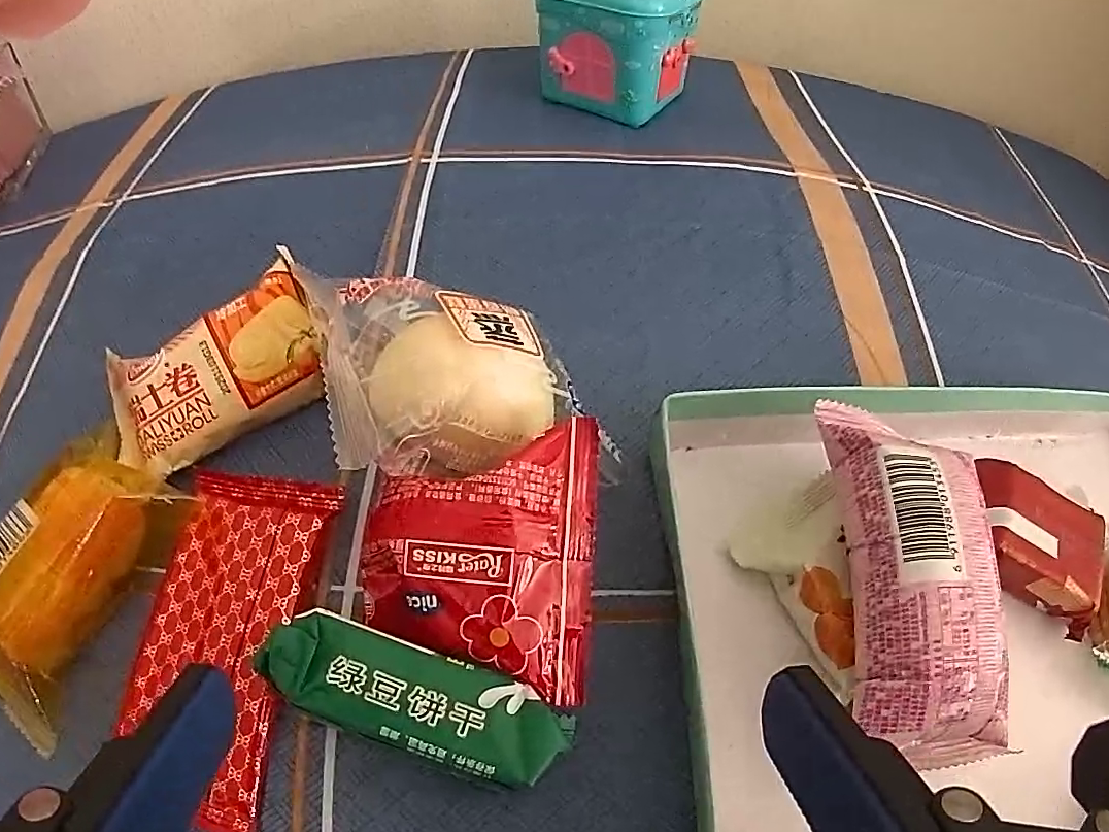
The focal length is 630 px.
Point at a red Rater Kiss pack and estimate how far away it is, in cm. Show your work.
Location: (477, 566)
Edges: (362, 550), (592, 563)
Size in pixels = √((592 - 362)² + (563 - 550)²) = 230 px
True size ≈ 6.1 cm
Distance = focal length · true size / size in pixels = 630 · 6.1 / 230 = 16.7 cm
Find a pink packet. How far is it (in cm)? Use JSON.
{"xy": [912, 501], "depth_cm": 14.1}
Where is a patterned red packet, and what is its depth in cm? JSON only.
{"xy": [248, 553], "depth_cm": 19.4}
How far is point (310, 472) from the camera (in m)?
0.219
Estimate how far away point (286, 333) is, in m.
0.210
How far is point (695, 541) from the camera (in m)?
0.197
